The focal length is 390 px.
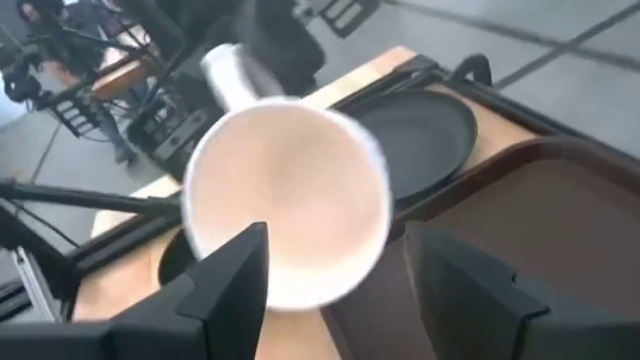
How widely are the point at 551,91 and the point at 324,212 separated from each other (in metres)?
2.05

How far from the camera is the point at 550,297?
6.6 centimetres

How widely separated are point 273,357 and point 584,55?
87.03 inches

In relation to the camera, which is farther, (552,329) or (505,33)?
(505,33)

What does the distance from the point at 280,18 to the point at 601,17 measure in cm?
255.8

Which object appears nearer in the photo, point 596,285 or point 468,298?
point 468,298

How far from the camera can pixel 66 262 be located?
63.7 centimetres

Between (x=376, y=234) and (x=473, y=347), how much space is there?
7.9 cm

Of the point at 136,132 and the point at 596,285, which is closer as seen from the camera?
the point at 136,132

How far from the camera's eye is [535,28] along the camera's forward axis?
7.439ft

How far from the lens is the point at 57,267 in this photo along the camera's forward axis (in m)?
0.63

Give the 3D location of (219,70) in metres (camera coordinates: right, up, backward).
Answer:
(-0.048, 0.053, -0.184)

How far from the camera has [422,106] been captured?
0.61 m

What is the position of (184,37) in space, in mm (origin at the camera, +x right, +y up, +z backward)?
(-92, 97, -257)

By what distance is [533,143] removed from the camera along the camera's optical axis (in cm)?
46.5

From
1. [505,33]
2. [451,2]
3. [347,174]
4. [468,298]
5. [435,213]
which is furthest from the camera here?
[451,2]

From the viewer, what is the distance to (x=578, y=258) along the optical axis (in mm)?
372

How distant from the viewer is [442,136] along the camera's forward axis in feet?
1.83

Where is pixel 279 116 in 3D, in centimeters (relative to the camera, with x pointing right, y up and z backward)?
(-1.7, 2.6, -15.6)

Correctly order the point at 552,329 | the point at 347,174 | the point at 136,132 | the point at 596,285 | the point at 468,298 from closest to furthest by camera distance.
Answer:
the point at 552,329 < the point at 468,298 < the point at 347,174 < the point at 136,132 < the point at 596,285

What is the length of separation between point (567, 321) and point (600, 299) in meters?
0.36

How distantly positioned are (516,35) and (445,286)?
2.65 metres

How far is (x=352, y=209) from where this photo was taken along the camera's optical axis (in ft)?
0.53
